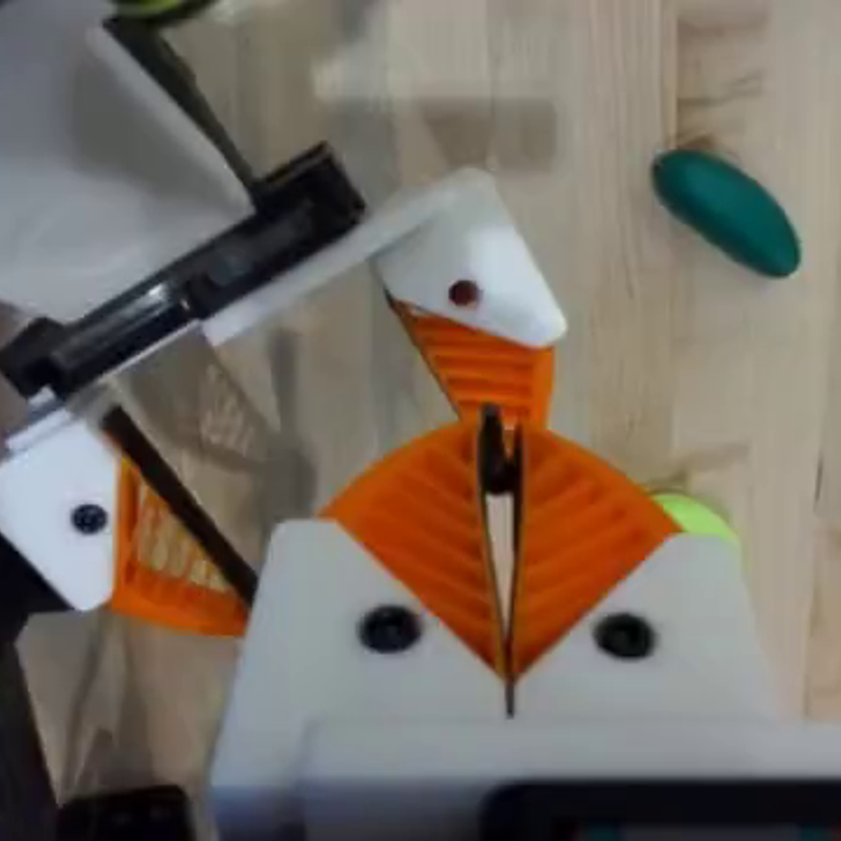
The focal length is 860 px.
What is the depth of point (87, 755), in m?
0.475
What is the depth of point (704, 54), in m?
0.414
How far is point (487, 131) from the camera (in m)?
0.407
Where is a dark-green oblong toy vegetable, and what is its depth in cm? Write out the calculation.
Location: (725, 211)
Endpoints: (656, 156), (800, 259)
Span in pixels = √((800 − 656)² + (259 − 156)²) = 177 px
Real span ≈ 9.0 cm
Depth = focal length × real span / span in pixels = 860 × 9.0 / 177 = 43.7 cm
